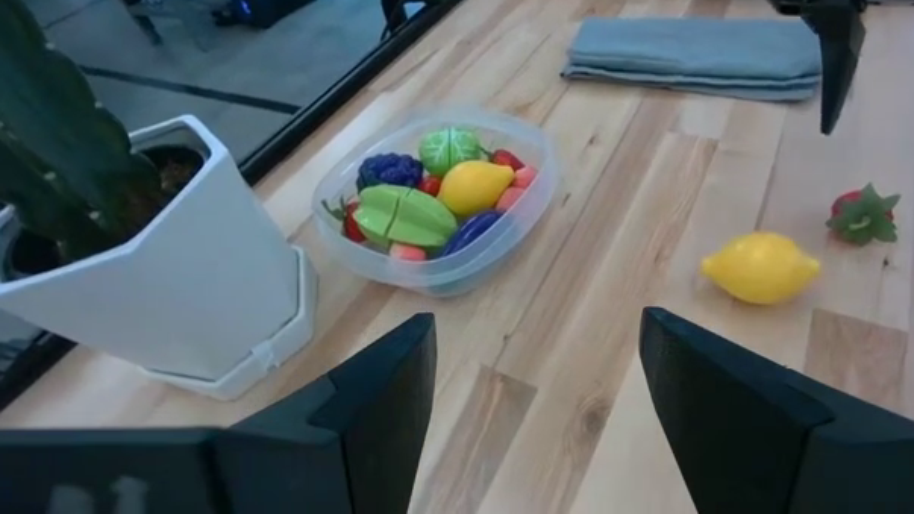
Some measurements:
Which edge of the tall green cactus, right or left as the camera sees it, should a person grab to hold it at the end farthest from the gripper?
Left
Putting the strawberry at (860, 223) into the spot the tall green cactus currently occupies means moving it which way in the image, left or right?
Left
The strawberry at (860, 223) would fall on which page of a book spread, right or left, if the image is printed as-is?
Right
